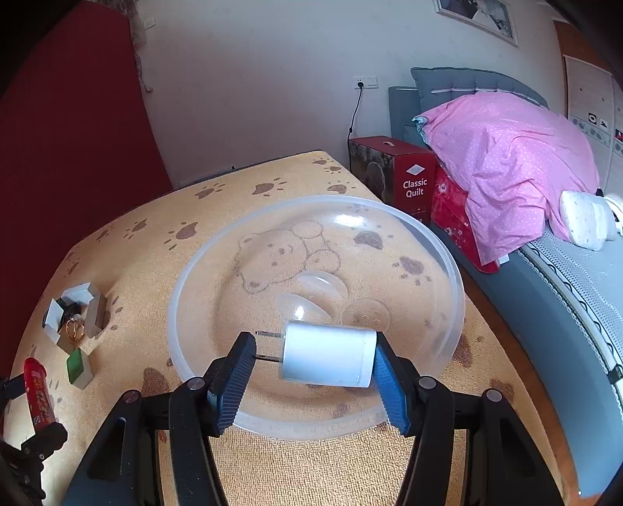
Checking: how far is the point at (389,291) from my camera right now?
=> 19.1 cm
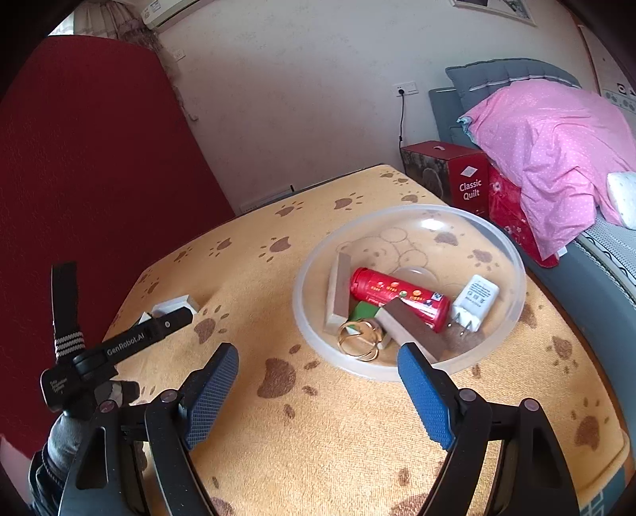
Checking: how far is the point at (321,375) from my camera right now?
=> 20.1 cm
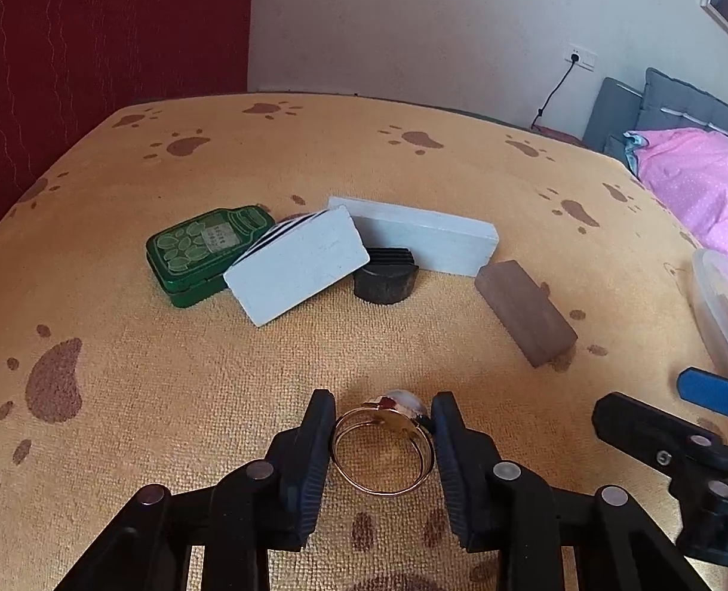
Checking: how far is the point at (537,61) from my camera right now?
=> 122.1 cm
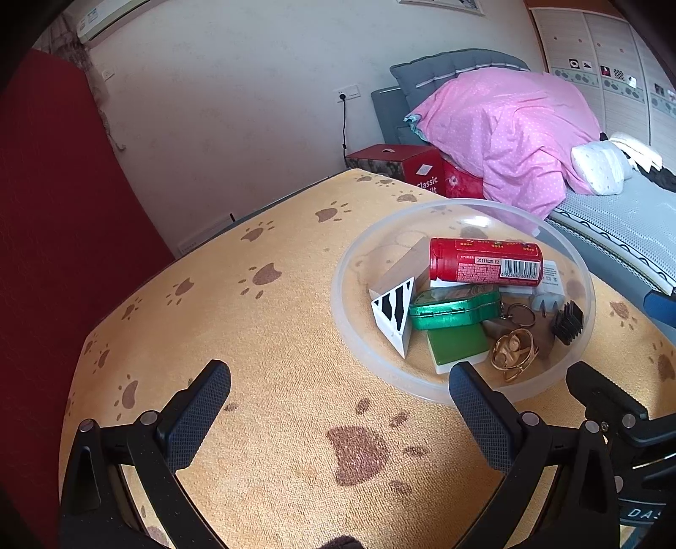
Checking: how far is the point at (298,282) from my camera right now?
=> 28.8 cm
